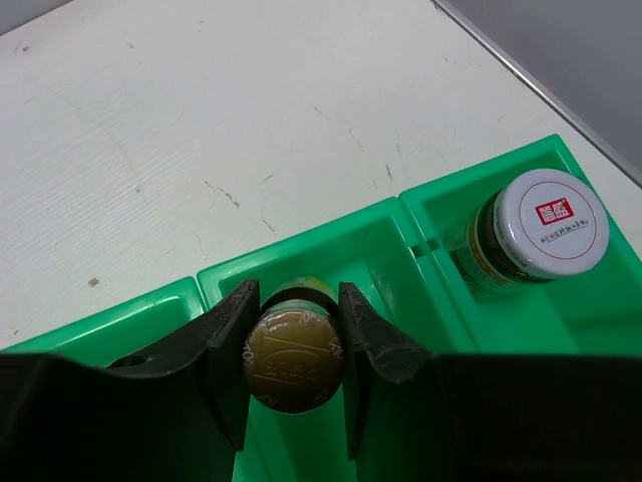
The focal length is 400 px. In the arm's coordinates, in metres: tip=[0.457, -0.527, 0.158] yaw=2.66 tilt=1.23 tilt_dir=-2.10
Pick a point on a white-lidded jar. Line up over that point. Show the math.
White-lidded jar: at (540, 231)
Where the gripper would land: (299, 289)
Offset right in the picture ~ 0.130 m
Offset up in the picture ~ 0.043 m
Picture right, in the arm's axes = (cos(yaw), sin(yaw)) = (cos(2.66), sin(2.66)) = (-0.886, 0.463)
Picture up, in the arm's axes = (-sin(yaw), cos(yaw)) = (-0.463, -0.886)
Move = offset right * picture right + offset up * picture up = 0.130 * (-0.886, 0.463) + 0.043 * (-0.463, -0.886) = (-0.135, 0.022) m
Target = tip + move = (0.457, -0.527) + (-0.135, 0.022) = (0.322, -0.505) m
Distance to move = sqrt((-0.135)**2 + 0.022**2) = 0.137 m
Lined up before the move (within 0.02 m)? 0.137 >= 0.02, so no
